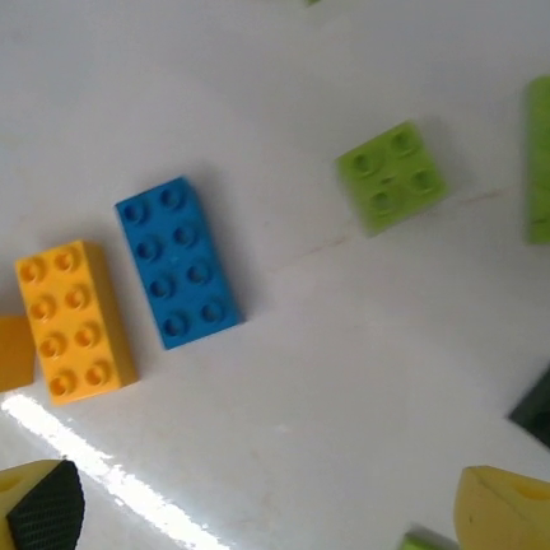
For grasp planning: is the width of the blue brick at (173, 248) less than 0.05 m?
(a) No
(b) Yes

(b) Yes

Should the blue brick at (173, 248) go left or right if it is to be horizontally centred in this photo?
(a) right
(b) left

(a) right

